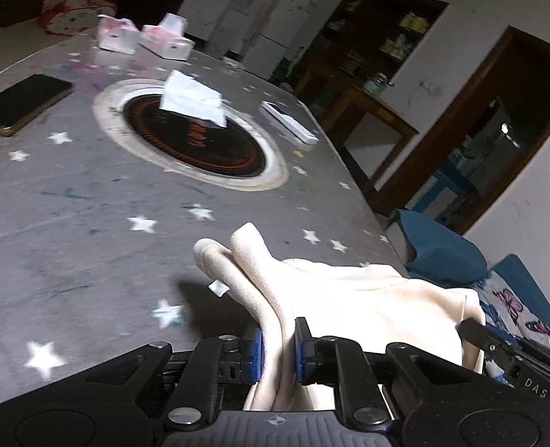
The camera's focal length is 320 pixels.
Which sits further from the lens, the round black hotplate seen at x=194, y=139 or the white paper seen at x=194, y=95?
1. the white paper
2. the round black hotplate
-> 1
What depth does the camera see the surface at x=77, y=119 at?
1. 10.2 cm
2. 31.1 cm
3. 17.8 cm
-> 2
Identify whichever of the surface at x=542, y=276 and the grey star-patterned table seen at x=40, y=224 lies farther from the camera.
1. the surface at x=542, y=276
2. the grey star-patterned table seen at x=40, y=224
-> 1
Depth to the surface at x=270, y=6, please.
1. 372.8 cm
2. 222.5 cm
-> 1
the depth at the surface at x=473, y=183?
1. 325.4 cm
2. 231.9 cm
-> 1
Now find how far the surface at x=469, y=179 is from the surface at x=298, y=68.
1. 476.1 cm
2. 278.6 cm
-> 2
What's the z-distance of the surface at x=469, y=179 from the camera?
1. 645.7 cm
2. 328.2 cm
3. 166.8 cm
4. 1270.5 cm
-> 2
